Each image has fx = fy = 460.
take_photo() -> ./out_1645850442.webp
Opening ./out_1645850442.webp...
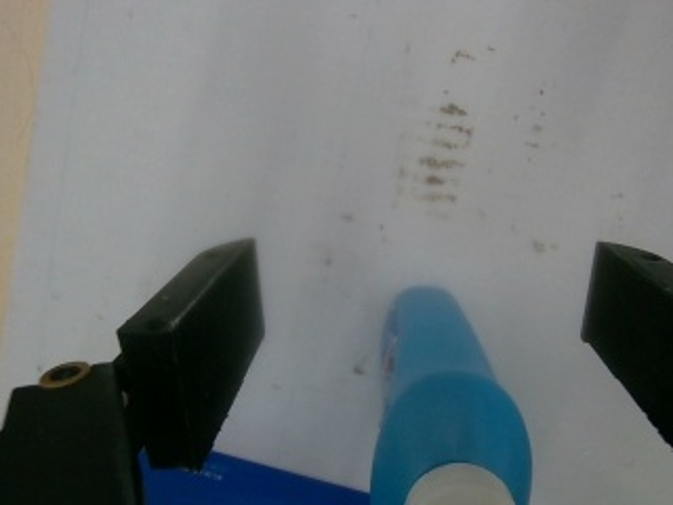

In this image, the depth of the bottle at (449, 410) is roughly 137 mm.
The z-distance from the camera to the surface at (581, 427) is 293 mm.
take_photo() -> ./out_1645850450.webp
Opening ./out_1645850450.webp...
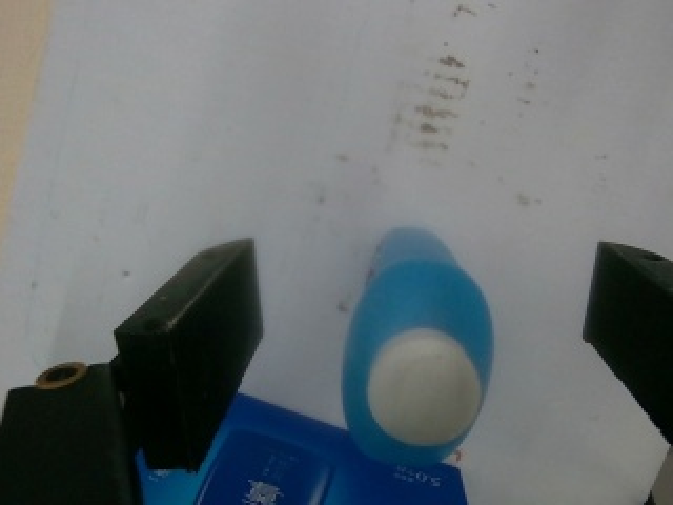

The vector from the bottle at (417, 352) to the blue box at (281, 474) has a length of 179 mm.
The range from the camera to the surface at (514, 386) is 312 mm.
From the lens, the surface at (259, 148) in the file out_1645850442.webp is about 297 mm away.
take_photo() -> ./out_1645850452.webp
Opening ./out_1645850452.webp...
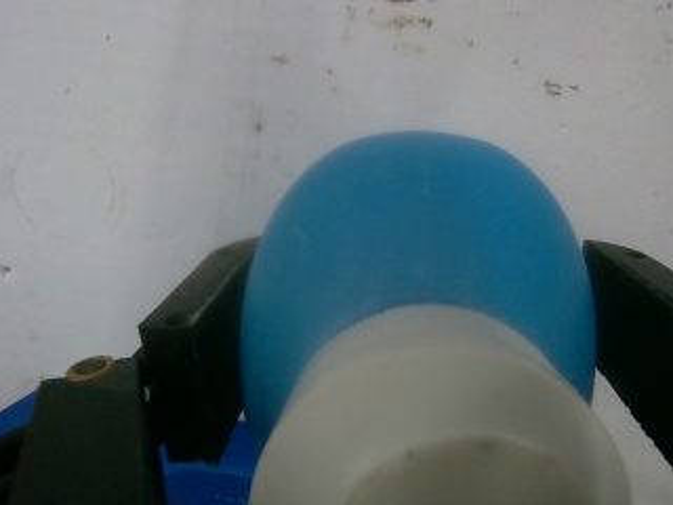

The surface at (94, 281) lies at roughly 239 mm from the camera.
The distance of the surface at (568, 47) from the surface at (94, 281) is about 253 mm.
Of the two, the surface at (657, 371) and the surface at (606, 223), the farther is the surface at (606, 223).
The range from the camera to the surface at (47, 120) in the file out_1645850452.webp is 225 mm.
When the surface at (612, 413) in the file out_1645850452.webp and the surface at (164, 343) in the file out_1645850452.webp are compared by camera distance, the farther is the surface at (612, 413) in the file out_1645850452.webp.
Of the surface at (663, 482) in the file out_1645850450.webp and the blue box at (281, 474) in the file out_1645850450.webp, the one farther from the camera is the surface at (663, 482) in the file out_1645850450.webp.
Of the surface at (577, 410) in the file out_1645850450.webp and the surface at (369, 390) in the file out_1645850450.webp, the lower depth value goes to the surface at (369, 390) in the file out_1645850450.webp.
